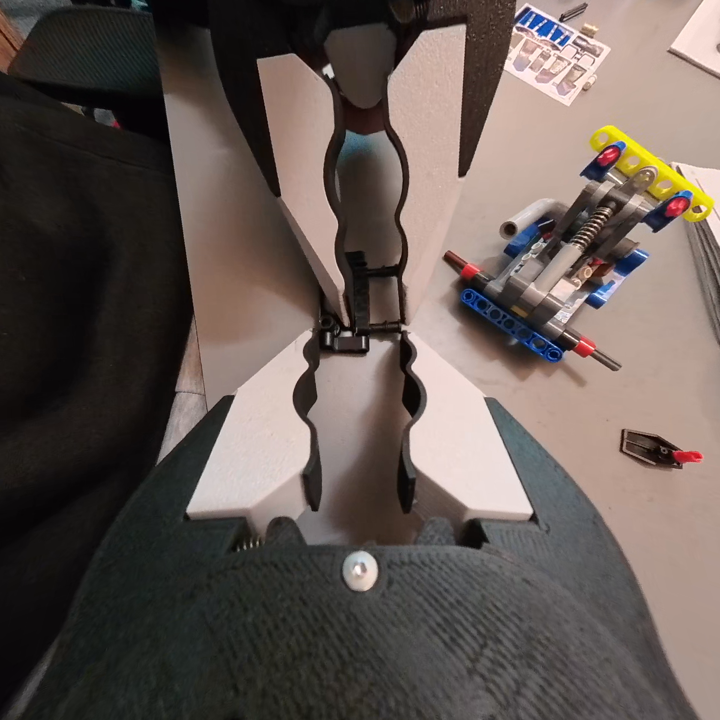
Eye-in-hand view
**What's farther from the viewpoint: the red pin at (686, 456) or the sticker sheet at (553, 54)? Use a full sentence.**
Of the red pin at (686, 456) and the sticker sheet at (553, 54), the camera is farther from the sticker sheet.

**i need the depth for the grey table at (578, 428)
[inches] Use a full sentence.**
The depth of the grey table at (578, 428) is 6.0 inches.

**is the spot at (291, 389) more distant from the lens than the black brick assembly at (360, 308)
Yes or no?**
No

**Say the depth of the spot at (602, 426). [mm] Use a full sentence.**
Relative to the camera, the spot at (602, 426) sits at a depth of 153 millimeters.

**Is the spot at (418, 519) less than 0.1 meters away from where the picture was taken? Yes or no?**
No

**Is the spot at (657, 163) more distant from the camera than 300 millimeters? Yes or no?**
No

